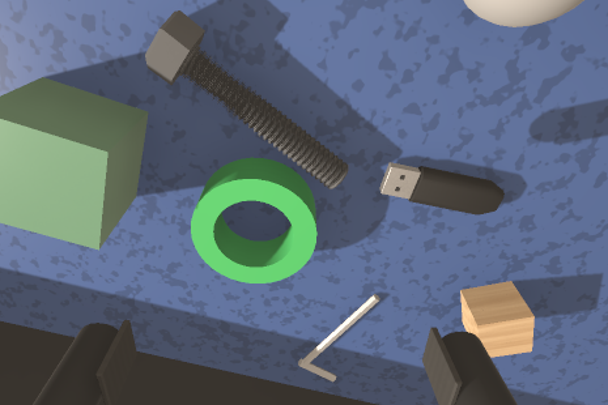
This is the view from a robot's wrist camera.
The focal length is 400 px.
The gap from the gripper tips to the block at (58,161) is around 0.086 m.
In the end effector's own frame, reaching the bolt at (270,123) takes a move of 0.004 m to the left, 0.038 m up and 0.065 m forward.
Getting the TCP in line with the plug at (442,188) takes 0.062 m to the right and 0.012 m up.
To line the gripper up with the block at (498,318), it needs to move 0.095 m to the right.
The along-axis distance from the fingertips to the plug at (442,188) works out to 0.070 m.
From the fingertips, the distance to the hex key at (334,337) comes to 0.118 m.
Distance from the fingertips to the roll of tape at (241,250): 0.079 m.
